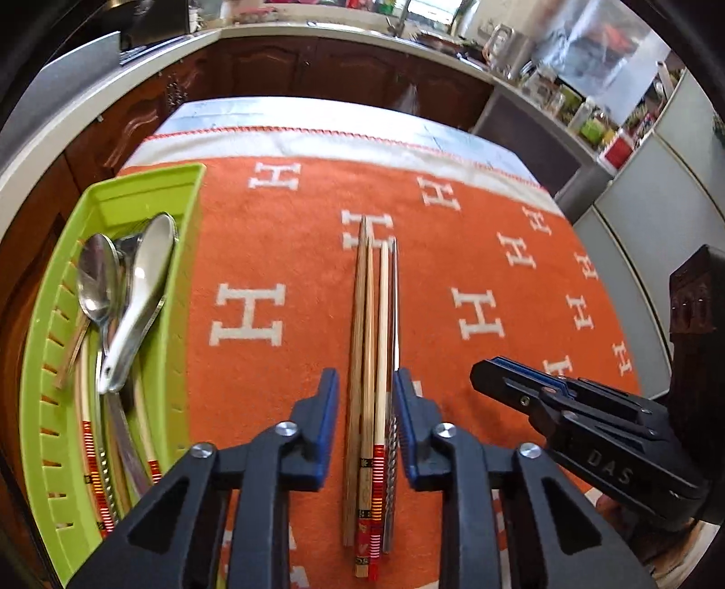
(1) Need the closer of the spot at pixel 147,471 and the spot at pixel 274,236 to the camera. Answer in a sentence.
Solution: The spot at pixel 147,471 is closer to the camera.
(2) Guess how far the spot at pixel 567,348 is from the lens. In meters, please. Tell me briefly.
Solution: Approximately 0.225 metres.
(3) Camera-to-spot at pixel 437,291 range (meters)? Answer in a sentence.
Solution: That's 0.214 metres.
